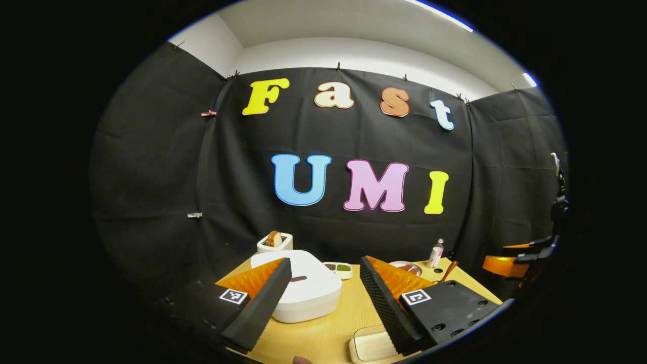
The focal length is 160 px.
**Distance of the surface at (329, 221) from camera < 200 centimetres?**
Yes.

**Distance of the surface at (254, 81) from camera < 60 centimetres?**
No.

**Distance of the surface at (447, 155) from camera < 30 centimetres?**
No.

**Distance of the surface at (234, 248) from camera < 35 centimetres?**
No.

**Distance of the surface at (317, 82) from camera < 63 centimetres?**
No.

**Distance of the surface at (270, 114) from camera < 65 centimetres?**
No.

